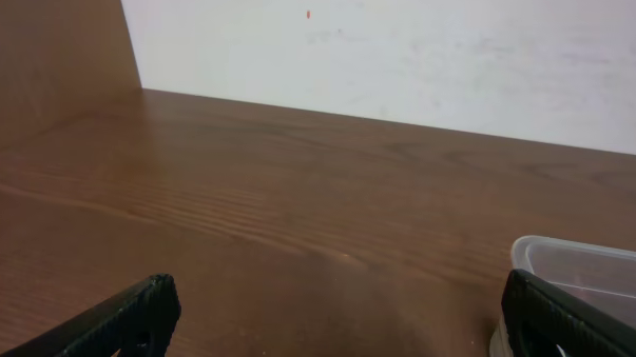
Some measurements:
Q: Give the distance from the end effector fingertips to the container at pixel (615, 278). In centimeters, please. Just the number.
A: 21.0
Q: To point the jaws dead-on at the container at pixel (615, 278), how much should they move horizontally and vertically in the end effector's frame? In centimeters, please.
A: 17.3 right / 8.0 down
